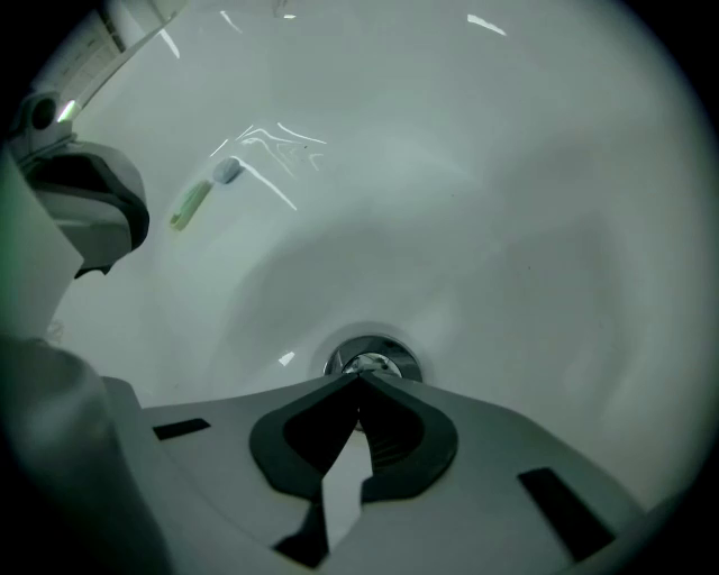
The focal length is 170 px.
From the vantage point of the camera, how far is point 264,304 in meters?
0.168

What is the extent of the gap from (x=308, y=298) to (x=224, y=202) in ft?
0.704

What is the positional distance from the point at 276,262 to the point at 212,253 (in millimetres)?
111

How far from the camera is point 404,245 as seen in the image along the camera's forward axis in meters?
0.171

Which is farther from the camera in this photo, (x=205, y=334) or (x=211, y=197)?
(x=211, y=197)

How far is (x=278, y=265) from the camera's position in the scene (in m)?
0.174

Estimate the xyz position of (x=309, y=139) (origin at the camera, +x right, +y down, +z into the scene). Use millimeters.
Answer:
(-80, -235, 212)

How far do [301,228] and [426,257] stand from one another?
0.458ft

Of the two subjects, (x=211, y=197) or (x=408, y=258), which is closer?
(x=408, y=258)

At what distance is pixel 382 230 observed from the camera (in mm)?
175

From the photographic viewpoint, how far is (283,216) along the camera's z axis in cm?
18.5

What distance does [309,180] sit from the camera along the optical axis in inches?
7.61

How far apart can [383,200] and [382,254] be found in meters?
0.067

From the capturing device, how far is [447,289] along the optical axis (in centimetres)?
16.0

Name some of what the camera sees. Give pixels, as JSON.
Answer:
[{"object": "stopper", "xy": [375, 362]}]

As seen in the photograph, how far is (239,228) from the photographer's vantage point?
7.43 inches

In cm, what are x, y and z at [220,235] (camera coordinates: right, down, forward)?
(-19.2, -7.3, 19.0)
